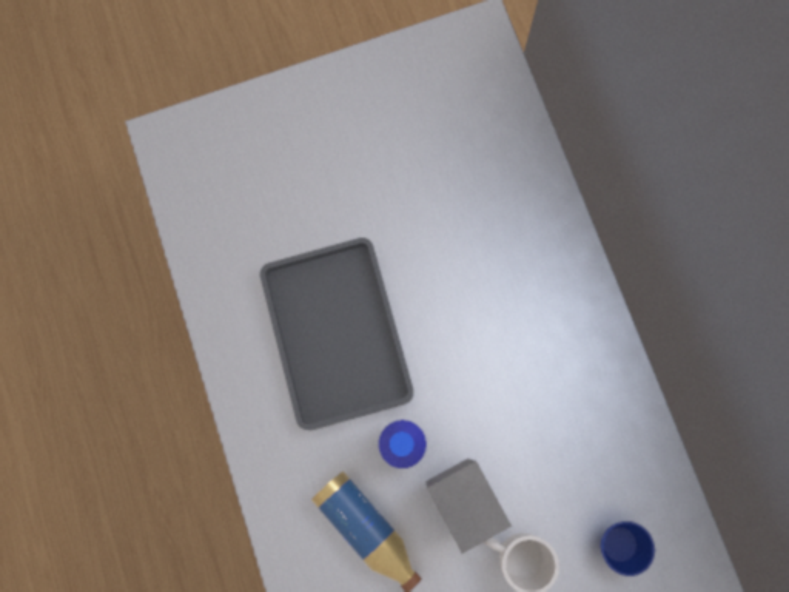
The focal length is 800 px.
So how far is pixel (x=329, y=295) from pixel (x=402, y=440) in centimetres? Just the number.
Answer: 30.3
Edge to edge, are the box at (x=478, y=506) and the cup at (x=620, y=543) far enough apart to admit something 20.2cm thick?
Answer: nope
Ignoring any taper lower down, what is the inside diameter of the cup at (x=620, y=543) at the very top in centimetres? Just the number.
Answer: 6.7
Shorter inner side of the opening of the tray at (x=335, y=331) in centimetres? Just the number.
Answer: 16.0
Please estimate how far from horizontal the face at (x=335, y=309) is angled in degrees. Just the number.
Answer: 0
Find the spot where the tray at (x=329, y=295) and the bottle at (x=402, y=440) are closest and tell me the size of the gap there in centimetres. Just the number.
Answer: 2.3
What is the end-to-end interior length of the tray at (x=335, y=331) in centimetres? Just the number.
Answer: 24.1
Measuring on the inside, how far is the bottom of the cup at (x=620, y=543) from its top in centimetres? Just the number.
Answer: 4.7
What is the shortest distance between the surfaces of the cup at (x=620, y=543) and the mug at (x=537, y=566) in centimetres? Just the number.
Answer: 6.6
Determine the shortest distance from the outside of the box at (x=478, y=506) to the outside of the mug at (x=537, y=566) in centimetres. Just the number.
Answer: 0.9
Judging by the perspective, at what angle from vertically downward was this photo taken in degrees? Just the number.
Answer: 11
